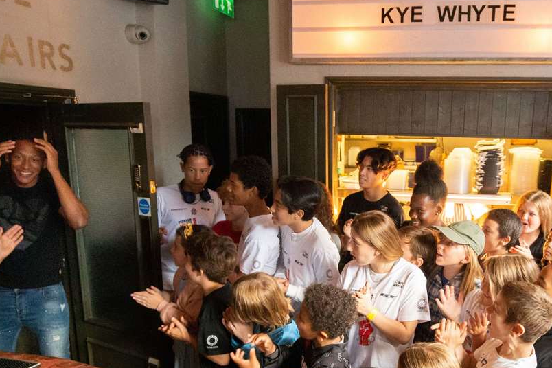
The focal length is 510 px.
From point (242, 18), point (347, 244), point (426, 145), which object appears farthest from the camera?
point (242, 18)

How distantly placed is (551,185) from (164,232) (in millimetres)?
3279

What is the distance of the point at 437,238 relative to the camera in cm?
294

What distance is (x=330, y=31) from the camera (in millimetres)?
4849

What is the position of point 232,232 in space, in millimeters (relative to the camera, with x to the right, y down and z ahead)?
(-306, 384, 3965)

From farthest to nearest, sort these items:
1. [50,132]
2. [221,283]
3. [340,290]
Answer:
[50,132] > [221,283] > [340,290]

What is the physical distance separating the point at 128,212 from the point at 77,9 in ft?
6.12

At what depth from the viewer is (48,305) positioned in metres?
3.52

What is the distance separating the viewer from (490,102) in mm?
4363

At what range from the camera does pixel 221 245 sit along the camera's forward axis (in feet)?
8.92

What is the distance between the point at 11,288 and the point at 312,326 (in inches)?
87.4

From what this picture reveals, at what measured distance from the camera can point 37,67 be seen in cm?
408

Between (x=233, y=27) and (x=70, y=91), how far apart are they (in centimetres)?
373

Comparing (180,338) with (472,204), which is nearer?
(180,338)

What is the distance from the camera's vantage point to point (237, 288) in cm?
236

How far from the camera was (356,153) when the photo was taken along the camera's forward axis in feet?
17.0

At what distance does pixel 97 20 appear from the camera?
475cm

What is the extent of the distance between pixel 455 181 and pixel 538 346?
276 cm

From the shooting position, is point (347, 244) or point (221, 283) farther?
point (347, 244)

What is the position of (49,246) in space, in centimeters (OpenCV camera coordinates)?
(-142, 43, 357)

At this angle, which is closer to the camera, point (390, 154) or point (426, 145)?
point (390, 154)

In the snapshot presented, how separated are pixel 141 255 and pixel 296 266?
1.08m

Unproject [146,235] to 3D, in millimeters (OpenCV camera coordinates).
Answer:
(-806, 356, 3478)
